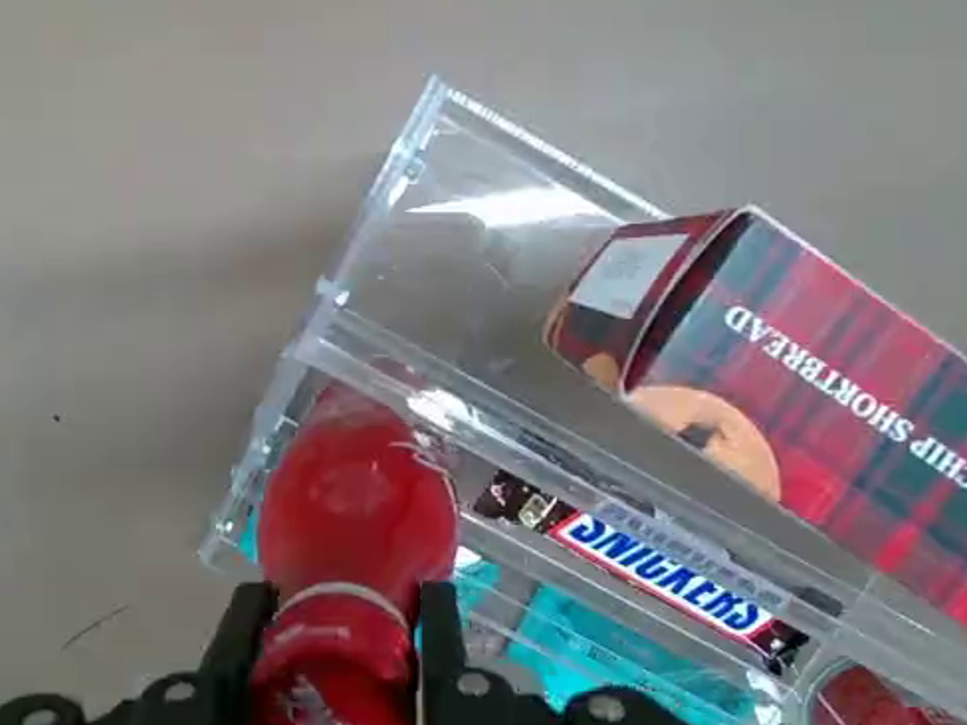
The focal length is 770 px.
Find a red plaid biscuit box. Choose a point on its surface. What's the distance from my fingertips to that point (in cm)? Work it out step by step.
Where the fingertips would meet: pixel (350, 614), depth ≈ 15.6 cm
Red plaid biscuit box: pixel (736, 337), depth ≈ 13.4 cm
Forward = object depth − fingertip depth = 13.4 − 15.6 = -2.2 cm
Right of the fingertips ≈ 6.9 cm
Down from the fingertips ≈ -5.6 cm
Straight-line distance = √(forward² + right² + down²) = √((-2.2)² + 6.9² + (-5.6)²) = 9.2 cm
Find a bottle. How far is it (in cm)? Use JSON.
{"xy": [357, 519], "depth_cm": 16.1}
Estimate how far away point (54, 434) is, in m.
0.384
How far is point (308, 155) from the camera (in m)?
0.360
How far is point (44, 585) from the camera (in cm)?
39.7
